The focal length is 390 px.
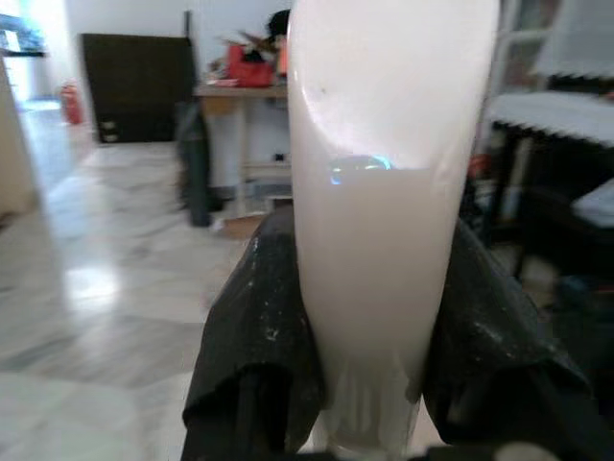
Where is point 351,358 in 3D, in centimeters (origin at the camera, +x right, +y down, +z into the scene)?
(0.7, 2.1, 6.1)

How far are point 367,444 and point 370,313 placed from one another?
0.03 m

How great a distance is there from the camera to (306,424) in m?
0.06

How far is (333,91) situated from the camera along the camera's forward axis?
59mm

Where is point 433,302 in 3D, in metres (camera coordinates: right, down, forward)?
(0.018, 0.011, 0.057)

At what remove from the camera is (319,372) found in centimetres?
6.3

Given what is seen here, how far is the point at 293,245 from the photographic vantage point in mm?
64

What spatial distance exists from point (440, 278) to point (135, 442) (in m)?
1.11

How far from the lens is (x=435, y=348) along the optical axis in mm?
62

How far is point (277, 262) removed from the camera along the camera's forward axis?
62mm

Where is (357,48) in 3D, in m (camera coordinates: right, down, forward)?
(0.007, -0.026, 0.058)

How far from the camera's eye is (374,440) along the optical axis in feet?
0.24

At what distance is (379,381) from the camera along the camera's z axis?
0.206ft

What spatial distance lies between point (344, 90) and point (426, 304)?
0.112 ft

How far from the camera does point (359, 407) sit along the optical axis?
0.07 metres
